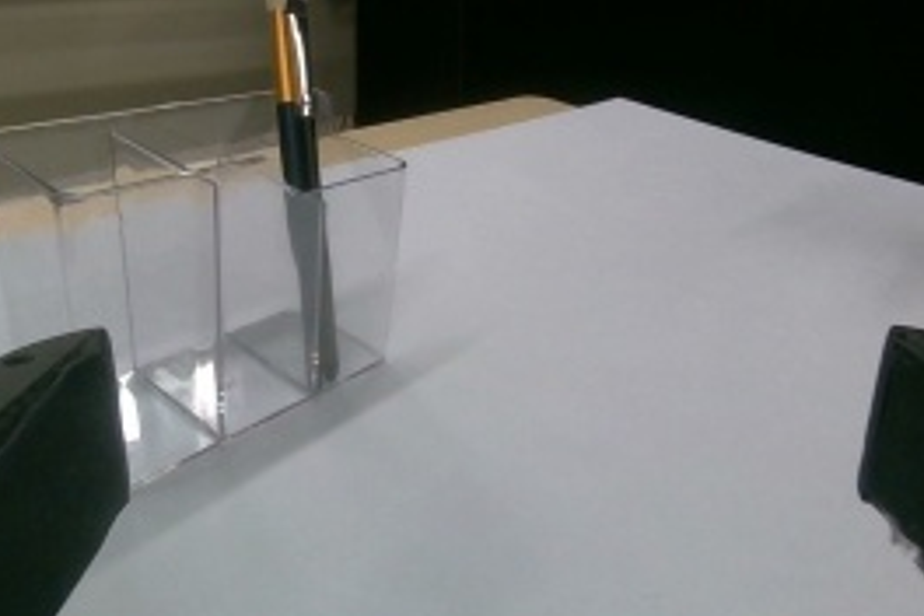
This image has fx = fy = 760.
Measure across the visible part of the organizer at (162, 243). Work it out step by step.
Real size: about 13.0 cm
Edge pixels: (13, 314), (394, 260)
Apparent size = sqrt((394 - 13)^2 + (314 - 260)^2) = 385 px
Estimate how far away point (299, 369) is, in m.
0.278
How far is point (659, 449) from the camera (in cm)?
28.6
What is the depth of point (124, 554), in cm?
21.9
